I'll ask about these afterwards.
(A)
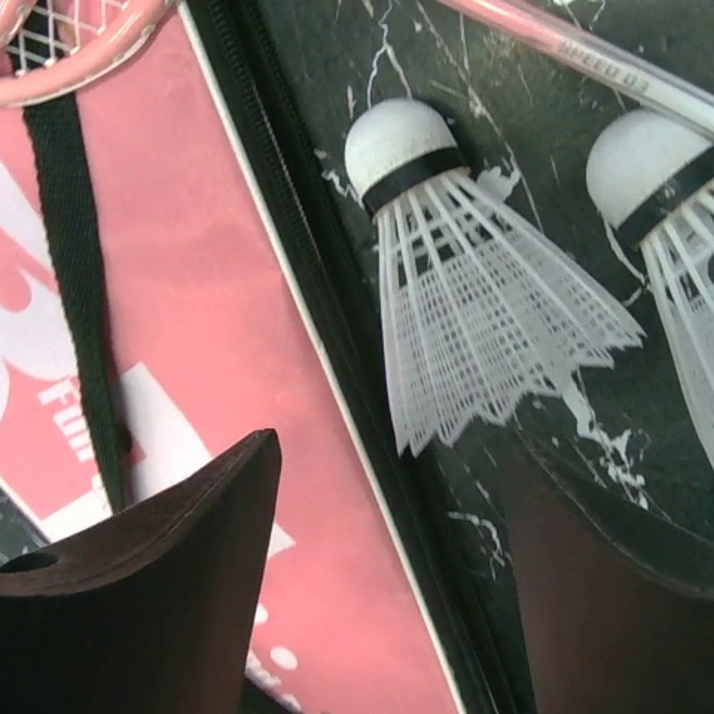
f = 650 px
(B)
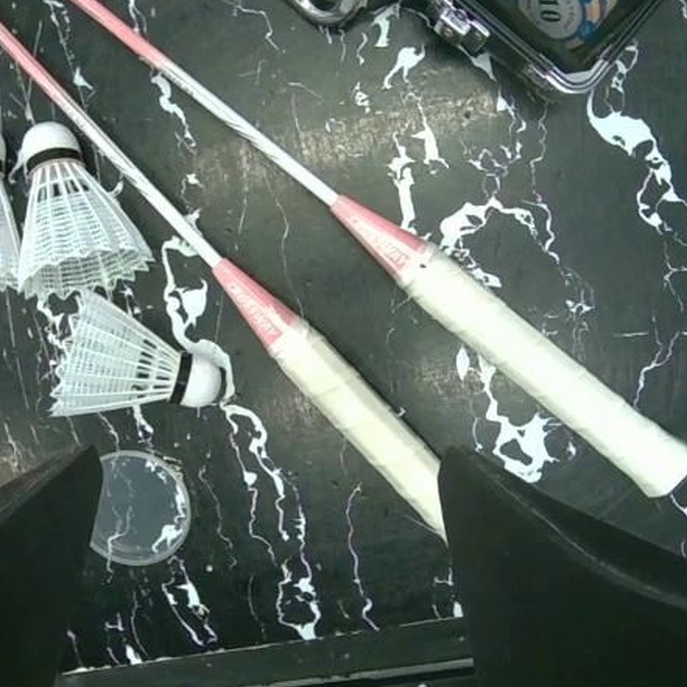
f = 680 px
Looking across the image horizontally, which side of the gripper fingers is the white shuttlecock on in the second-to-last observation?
Right
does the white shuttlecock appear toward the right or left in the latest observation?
Left
